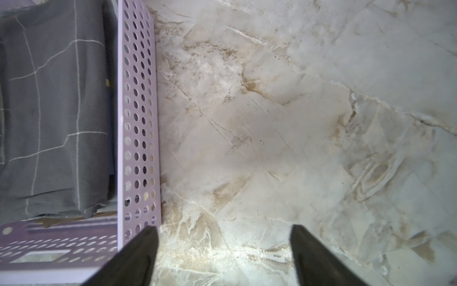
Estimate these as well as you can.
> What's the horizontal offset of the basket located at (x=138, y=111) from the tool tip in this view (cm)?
10.5 left
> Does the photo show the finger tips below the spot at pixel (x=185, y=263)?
no
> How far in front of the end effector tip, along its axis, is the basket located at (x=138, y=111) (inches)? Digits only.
4.8
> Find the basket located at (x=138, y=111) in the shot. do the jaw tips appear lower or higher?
lower
